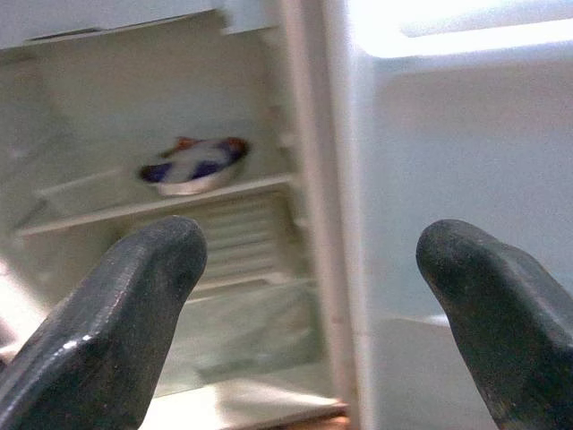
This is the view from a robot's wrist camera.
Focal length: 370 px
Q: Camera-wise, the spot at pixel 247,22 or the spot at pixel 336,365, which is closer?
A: spot at pixel 247,22
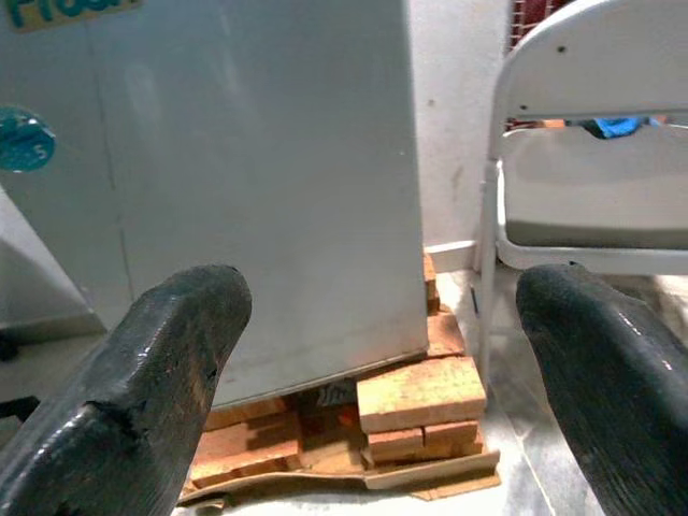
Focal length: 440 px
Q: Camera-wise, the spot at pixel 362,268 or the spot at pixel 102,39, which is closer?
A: spot at pixel 102,39
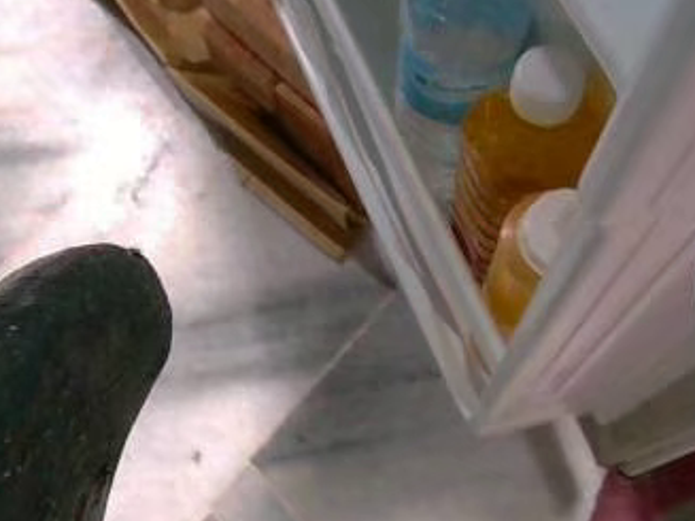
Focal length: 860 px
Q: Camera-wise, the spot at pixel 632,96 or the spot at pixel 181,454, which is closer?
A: spot at pixel 632,96
